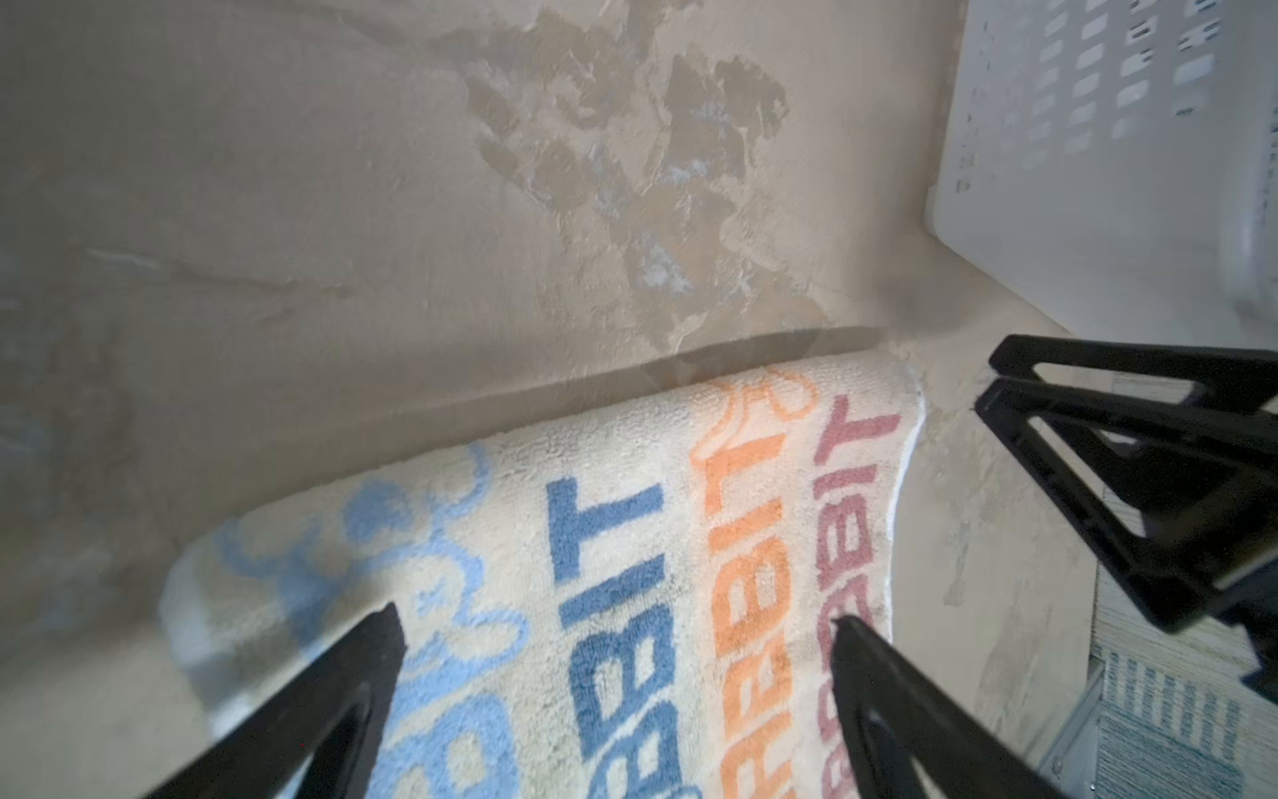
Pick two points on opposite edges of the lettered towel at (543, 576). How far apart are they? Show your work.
Actual size ≈ 27.3 cm
Edge pixels: (167, 579), (889, 574)
Size in the image = √((889 - 167)² + (579 - 574)²) = 722 px
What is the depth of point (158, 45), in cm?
8.9
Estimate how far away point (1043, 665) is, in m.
0.40
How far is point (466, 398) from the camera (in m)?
0.12
